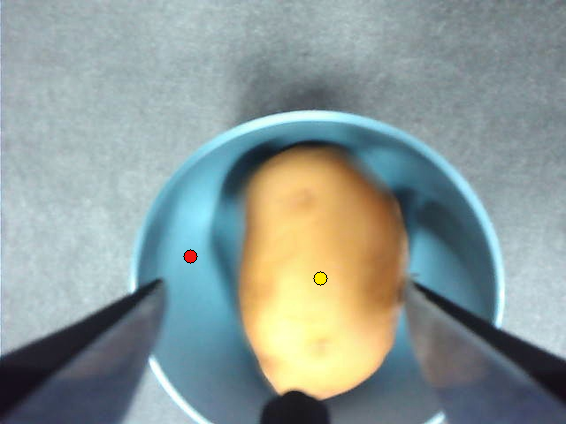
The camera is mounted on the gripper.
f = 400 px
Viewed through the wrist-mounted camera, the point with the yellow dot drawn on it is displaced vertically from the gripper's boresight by 0.9 cm up.
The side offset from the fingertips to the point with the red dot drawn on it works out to 3.9 cm left.
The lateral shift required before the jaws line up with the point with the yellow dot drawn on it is 0.9 cm right.
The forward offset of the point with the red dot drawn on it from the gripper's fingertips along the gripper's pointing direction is 2.6 cm.
